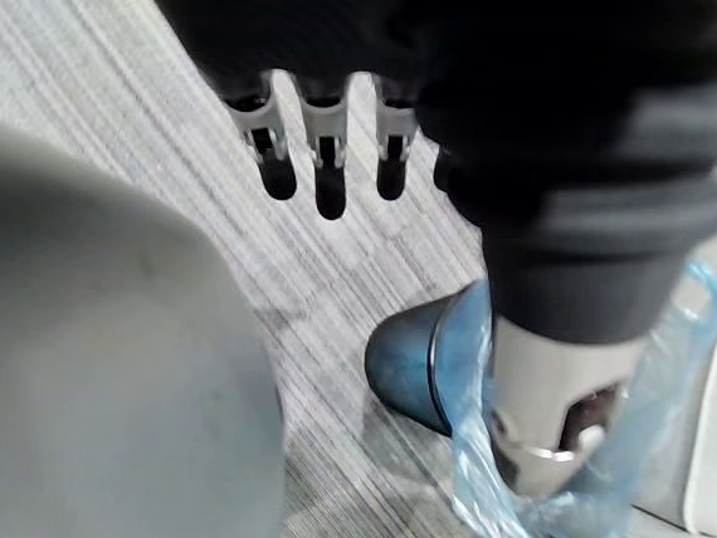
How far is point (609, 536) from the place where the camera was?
30.8cm

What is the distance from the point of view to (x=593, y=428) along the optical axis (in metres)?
0.067

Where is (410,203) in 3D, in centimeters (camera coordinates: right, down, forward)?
(9.9, -12.3, 70.7)

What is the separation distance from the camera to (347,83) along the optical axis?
0.372 feet

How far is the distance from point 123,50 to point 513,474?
70.3 cm

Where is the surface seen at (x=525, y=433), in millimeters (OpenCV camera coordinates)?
(33, 32, 73)

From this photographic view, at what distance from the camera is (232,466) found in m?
0.211

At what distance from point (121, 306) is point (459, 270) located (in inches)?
24.74

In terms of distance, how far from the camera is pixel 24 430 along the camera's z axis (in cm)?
11.5

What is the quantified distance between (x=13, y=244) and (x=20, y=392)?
5.9 cm

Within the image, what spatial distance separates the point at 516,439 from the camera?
7.5cm

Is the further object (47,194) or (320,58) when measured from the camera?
(47,194)

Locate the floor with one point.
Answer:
(145,81)

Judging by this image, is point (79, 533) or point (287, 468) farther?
point (287, 468)

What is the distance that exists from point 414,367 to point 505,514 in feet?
0.663

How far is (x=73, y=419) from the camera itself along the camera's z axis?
13.0 cm

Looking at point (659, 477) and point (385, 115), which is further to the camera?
point (659, 477)

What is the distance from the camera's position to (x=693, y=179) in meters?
0.045
